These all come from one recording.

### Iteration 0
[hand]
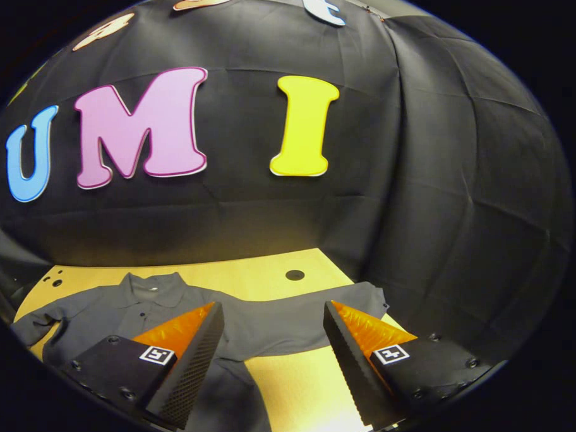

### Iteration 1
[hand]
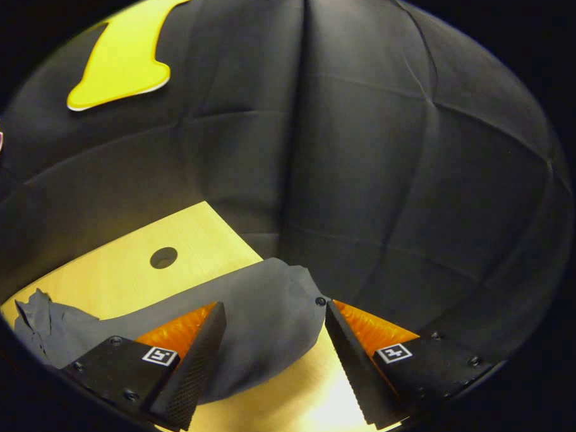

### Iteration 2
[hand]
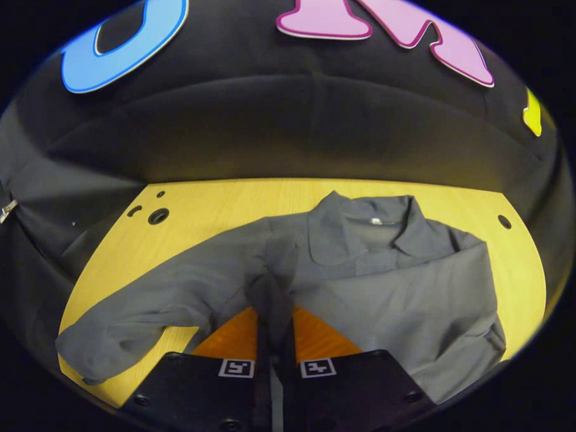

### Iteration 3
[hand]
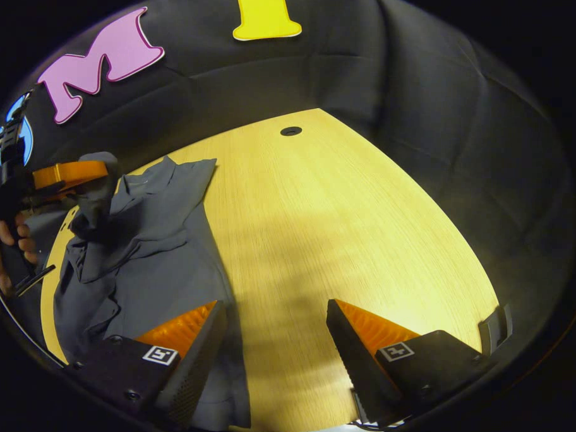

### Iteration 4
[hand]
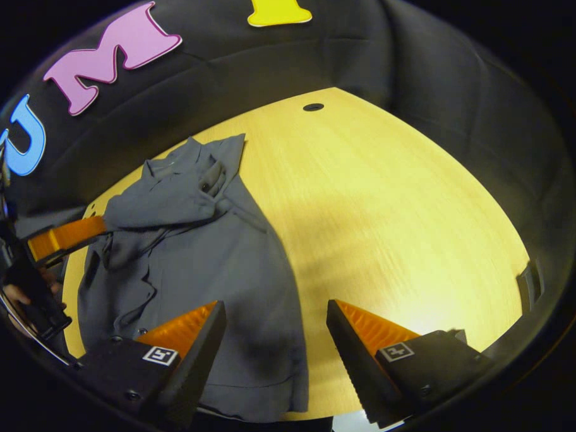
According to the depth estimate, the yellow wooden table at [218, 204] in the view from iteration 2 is 39.4 centimeters from the camera.
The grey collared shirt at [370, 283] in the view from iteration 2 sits 23.3 centimeters from the camera.
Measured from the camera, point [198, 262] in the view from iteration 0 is 57.2 centimeters away.
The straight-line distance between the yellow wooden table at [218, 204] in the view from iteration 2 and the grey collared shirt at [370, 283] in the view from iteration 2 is 32.1 centimeters.
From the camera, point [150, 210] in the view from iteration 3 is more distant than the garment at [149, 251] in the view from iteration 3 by 7.8 centimeters.
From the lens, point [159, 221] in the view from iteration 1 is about 39.3 centimeters away.
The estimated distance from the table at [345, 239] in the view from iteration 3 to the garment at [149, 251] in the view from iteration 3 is 30.3 centimeters.
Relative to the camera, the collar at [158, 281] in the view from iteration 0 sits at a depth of 45.9 centimeters.
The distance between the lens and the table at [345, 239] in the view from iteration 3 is 25.1 centimeters.
